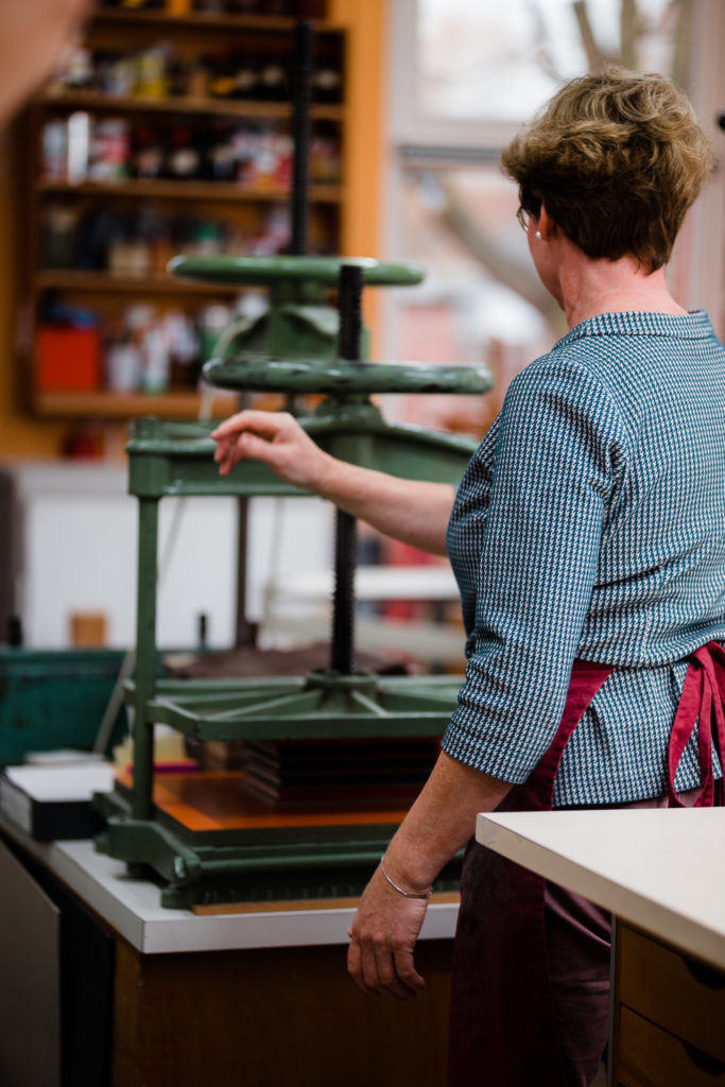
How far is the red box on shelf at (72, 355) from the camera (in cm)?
1005.0
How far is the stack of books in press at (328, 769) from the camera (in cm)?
436.5
